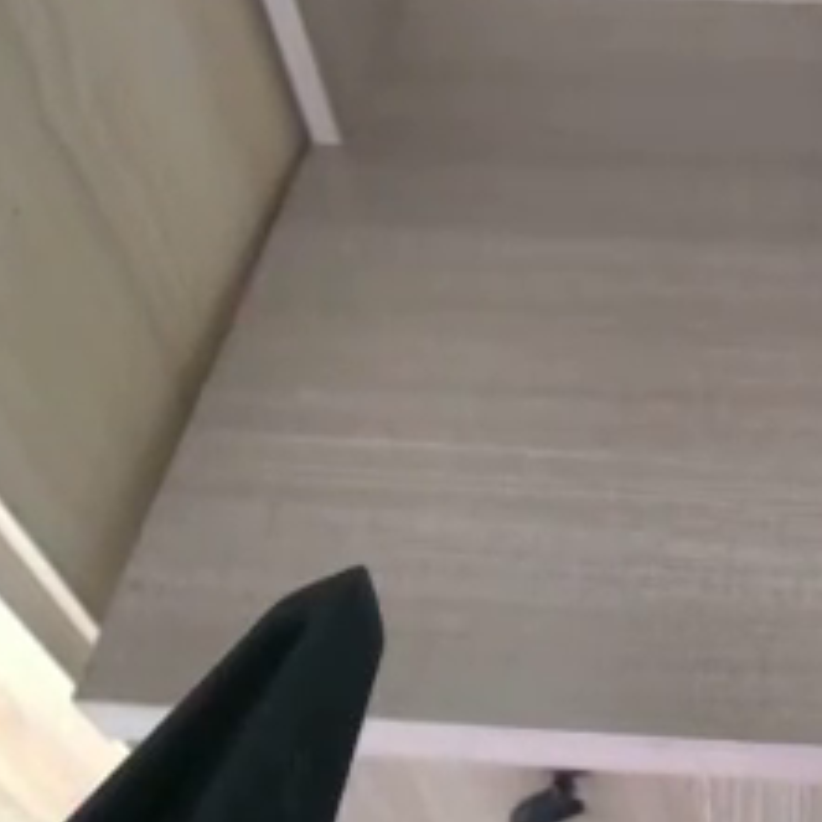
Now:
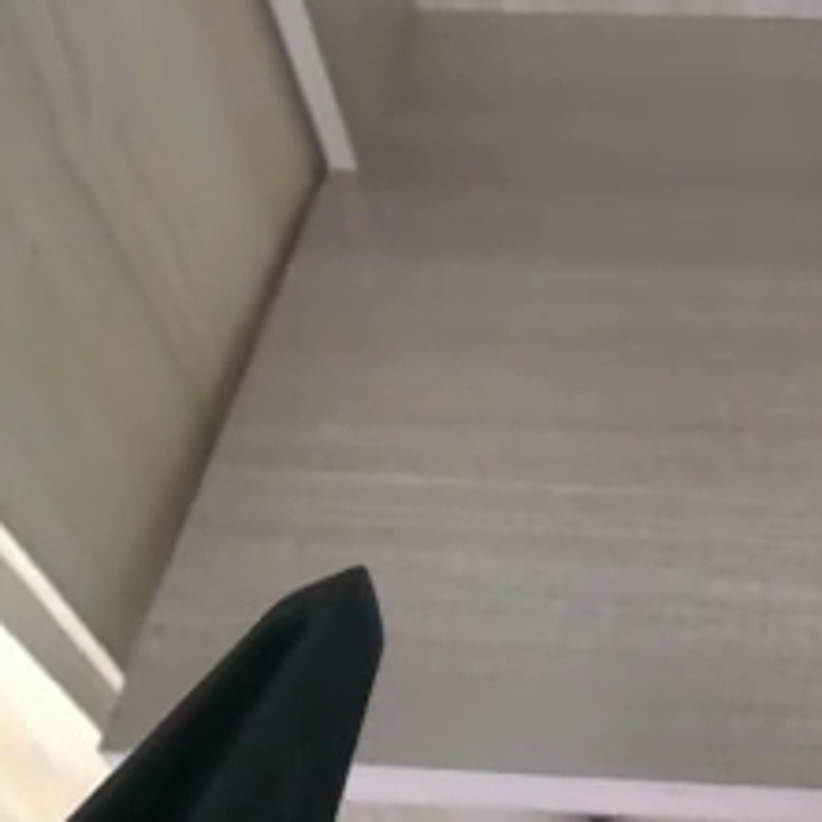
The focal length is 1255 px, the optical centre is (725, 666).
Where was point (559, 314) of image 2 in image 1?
[535, 284]
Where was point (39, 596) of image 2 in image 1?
[15, 549]
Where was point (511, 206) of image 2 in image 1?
[490, 180]
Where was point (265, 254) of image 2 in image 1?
[247, 224]
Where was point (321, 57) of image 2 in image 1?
[304, 30]
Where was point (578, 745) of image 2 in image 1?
[542, 698]
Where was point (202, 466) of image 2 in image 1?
[181, 429]
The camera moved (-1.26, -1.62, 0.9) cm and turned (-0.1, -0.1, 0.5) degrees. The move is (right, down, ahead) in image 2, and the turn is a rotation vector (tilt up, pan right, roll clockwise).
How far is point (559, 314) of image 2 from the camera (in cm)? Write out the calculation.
In image 1: (535, 284)
Lens distortion: small
Without the rotation = (535, 284) rotated by (0.1, 0.1, -0.5) degrees = (534, 283)
Shift in y = 283 − 314 = -31 px
Pixels from centre = 283 − 666 = -383 px
Depth = (focal length × move down − pixels from centre × move ahead) ÷ shift = (1255 × (-1.62) − (-383) × 0.9) ÷ (-31) = (-2033.1 − (-344.7)) ÷ (-31) = -1688.4 ÷ (-31) = 54.5 cm
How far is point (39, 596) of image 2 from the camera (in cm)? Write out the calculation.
In image 1: (15, 549)
Lens distortion: small
Without the rotation = (15, 549) rotated by (0.1, 0.1, -0.5) degrees = (17, 553)
Shift in y = 553 − 596 = -43 px
Pixels from centre = 553 − 666 = -113 px
Depth = (focal length × move down − pixels from centre × move ahead) ÷ shift = (1255 × (-1.62) − (-113) × 0.9) ÷ (-43) = (-2033.1 − (-101.7)) ÷ (-43) = -1931.4 ÷ (-43) = 44.9 cm
